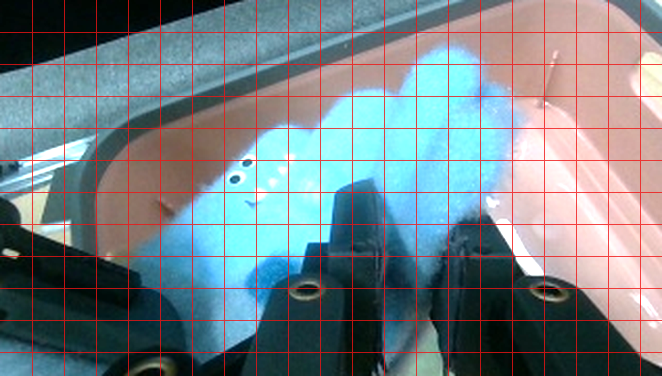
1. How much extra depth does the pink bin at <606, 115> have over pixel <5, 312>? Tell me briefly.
The pink bin at <606, 115> is farther by 15.9 centimeters.
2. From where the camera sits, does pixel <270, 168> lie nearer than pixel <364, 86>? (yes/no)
yes
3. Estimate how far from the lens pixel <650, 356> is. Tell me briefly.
Roughly 20.0 centimeters from the viewpoint.
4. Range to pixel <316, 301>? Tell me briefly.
Roughly 6.6 centimeters.
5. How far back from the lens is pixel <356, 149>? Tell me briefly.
About 10.9 centimeters from the camera.
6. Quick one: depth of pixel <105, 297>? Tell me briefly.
Roughly 8.2 centimeters from the viewpoint.
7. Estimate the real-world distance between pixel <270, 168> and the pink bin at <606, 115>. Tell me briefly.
20.8 centimeters
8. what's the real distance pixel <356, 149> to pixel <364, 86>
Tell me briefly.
roughly 13.7 centimeters
